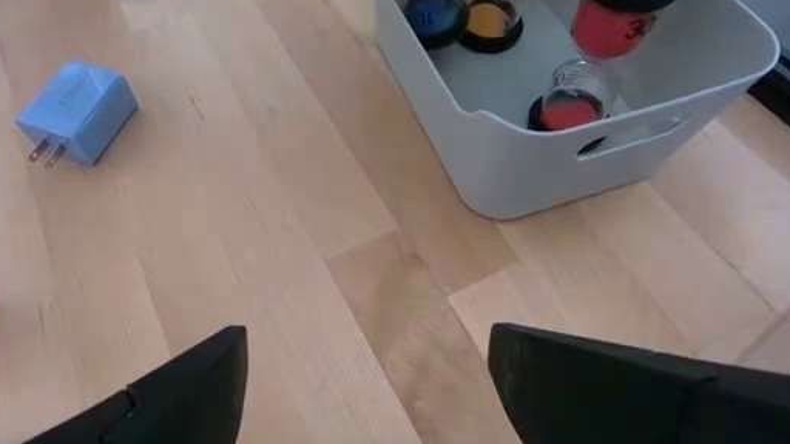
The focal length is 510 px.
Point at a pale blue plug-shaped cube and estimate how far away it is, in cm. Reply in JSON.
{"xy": [74, 117], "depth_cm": 29.6}
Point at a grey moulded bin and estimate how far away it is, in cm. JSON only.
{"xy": [520, 171], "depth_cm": 23.6}
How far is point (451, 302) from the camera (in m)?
0.261
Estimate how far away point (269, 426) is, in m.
0.238
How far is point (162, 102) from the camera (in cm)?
33.7
